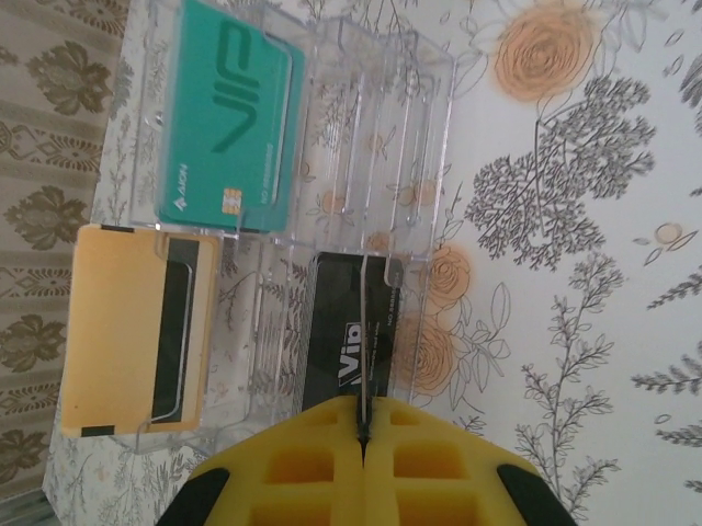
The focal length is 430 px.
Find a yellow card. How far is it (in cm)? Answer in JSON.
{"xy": [115, 329], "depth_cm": 18.3}
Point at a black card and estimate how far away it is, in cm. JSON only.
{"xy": [340, 351], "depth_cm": 19.2}
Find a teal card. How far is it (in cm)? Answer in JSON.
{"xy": [236, 121], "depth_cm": 18.5}
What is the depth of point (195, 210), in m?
0.18
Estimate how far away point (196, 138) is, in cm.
17.7
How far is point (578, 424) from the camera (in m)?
0.17
